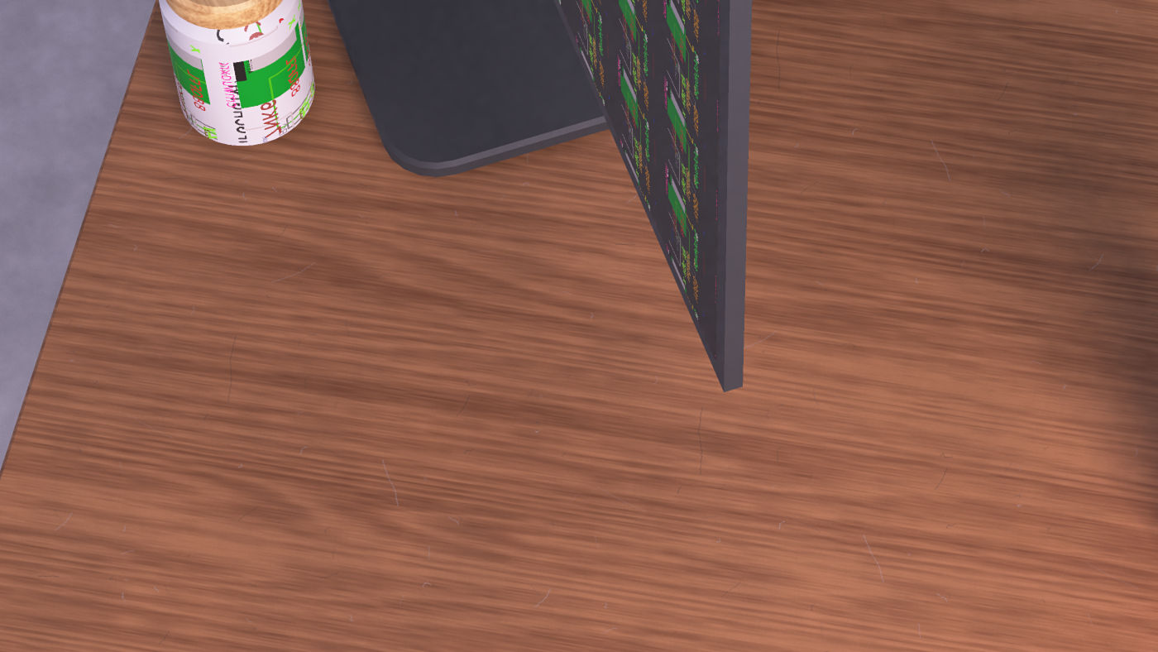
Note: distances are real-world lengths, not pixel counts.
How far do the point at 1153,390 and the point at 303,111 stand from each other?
0.39 metres

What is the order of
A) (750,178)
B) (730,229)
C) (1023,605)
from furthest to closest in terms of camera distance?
(750,178)
(1023,605)
(730,229)

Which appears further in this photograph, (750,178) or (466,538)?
(750,178)

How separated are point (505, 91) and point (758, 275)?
0.474 ft

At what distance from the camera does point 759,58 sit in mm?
1533

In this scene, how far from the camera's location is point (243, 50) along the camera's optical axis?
145.0 cm

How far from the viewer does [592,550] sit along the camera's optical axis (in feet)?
4.59

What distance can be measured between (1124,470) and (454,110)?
336 mm

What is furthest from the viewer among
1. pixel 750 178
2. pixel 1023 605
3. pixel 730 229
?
pixel 750 178

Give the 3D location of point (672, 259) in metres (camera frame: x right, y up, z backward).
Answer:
(0.037, 0.027, -1.370)

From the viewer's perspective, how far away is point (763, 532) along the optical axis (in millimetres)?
1401

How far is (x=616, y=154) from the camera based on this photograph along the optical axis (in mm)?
1506

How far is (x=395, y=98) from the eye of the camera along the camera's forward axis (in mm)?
1513

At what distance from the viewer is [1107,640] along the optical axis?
1.37 meters

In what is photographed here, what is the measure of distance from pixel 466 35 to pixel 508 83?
3.3 centimetres

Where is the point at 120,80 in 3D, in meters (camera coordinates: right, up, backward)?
(-0.358, 0.191, -2.659)

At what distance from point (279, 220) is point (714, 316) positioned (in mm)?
254

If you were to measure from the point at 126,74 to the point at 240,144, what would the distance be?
46.46 inches

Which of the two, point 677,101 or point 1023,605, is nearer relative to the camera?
point 677,101

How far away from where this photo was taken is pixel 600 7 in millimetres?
1361

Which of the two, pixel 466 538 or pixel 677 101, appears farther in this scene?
pixel 466 538

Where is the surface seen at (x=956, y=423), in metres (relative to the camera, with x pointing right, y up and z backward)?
(0.158, -0.041, -1.426)

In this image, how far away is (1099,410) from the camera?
1.43 m
